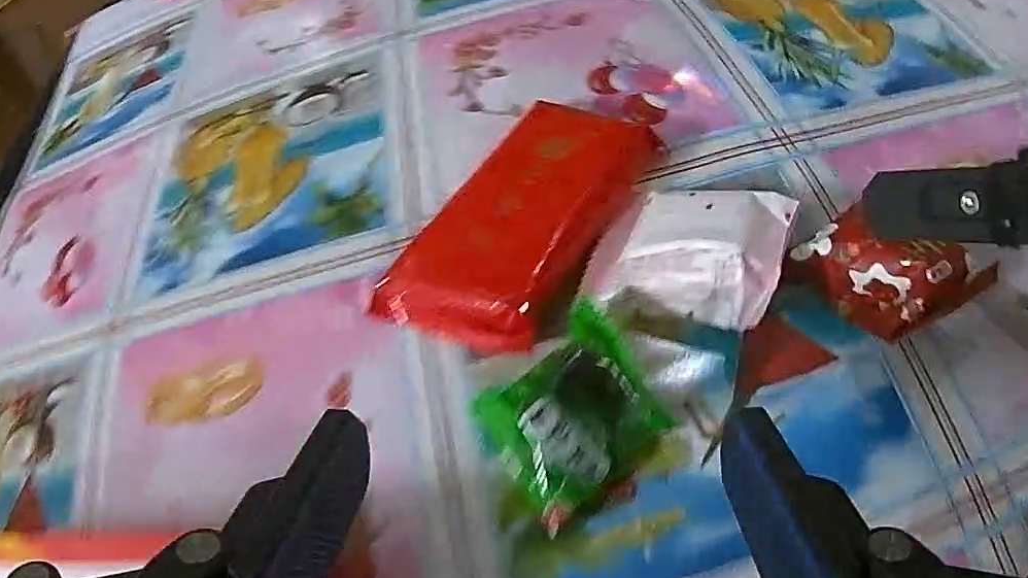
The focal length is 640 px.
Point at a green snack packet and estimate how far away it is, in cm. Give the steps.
Position in the image: (577, 420)
Edge pixels: (509, 467), (634, 359)
Apparent size = √((634 − 509)² + (467 − 359)²) = 165 px
Real size ≈ 4.4 cm
Depth = focal length × real size / apparent size = 640 × 4.4 / 165 = 17.1 cm
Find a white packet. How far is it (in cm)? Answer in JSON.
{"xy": [704, 258], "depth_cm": 17.9}
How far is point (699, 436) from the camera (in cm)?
17.0
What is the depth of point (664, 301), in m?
0.18
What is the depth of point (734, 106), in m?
0.25
